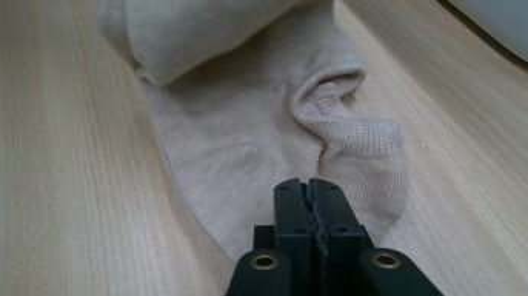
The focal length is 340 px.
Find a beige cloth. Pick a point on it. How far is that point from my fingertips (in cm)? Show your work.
Where the fingertips would meet: pixel (301, 204), depth ~ 11.2 cm
Beige cloth: pixel (247, 65), depth ~ 13.7 cm
Forward = object depth - fingertip depth = 13.7 - 11.2 = 2.5 cm
Right of the fingertips ~ -2.0 cm
Down from the fingertips ~ -5.5 cm
Total distance = sqrt(forward**2 + right**2 + down**2) = sqrt(2.5**2 + (-2.0)**2 + (-5.5)**2) = 6.4 cm
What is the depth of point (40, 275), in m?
0.111
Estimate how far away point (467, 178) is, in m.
0.125
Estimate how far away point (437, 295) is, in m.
0.053
